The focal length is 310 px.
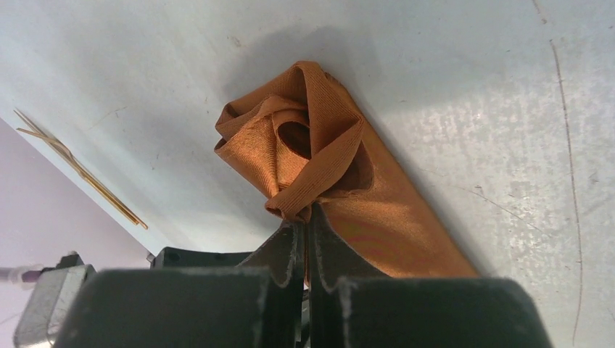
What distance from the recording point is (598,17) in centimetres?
8.4

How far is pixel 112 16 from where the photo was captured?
181mm

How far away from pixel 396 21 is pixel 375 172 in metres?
0.064

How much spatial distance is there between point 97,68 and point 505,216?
0.283 m

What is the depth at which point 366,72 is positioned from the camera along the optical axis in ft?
0.422

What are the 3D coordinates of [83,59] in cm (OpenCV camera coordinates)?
(-17.0, -8.6, 23.2)

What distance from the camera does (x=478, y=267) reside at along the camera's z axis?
0.586ft

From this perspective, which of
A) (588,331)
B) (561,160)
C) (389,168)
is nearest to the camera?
(561,160)

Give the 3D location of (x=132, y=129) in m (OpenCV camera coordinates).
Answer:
(-0.157, -0.040, 0.275)

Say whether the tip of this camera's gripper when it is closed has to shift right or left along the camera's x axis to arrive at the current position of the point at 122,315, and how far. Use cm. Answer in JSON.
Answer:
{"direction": "left", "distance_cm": 1.7}

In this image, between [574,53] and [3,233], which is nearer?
[574,53]

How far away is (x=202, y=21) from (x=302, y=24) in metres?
0.057

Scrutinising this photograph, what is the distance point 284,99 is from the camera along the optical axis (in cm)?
14.3

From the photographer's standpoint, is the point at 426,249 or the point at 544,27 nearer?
the point at 544,27

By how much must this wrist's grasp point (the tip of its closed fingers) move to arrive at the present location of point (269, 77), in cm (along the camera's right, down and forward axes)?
(-1.9, -6.5, 0.6)

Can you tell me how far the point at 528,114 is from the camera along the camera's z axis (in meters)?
0.109

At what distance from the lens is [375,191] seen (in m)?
0.146

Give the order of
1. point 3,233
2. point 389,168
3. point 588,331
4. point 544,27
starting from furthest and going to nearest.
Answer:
point 3,233, point 588,331, point 389,168, point 544,27

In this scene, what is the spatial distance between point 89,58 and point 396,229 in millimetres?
244

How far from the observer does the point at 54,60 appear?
0.257 meters

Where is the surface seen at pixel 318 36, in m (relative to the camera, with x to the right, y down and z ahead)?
(0.003, -0.056, 0.128)

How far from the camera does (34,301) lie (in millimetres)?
155

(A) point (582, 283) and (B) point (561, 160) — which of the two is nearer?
(B) point (561, 160)

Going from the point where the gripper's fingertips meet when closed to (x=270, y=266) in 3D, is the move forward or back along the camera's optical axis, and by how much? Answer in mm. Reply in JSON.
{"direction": "back", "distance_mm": 70}

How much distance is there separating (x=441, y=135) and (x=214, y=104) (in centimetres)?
13.2

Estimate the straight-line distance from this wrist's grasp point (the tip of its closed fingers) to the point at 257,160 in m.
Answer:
0.034

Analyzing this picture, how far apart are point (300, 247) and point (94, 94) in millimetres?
261
